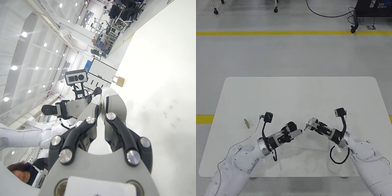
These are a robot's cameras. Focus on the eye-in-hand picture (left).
Guess how far the padlock located at (118, 80) is from the lens. (Unit: cm) Round it.
45
Guess how far the surface at (78, 95) is from the lens. (Unit: cm) Round it.
32
Guess how far the surface at (88, 9) is from the lens. (Unit: cm) Round it.
516
Guess how far the surface at (177, 40) is from the lens. (Unit: cm) Round it.
22
Guess how far the surface at (190, 141) is from the lens. (Unit: cm) Round it.
12
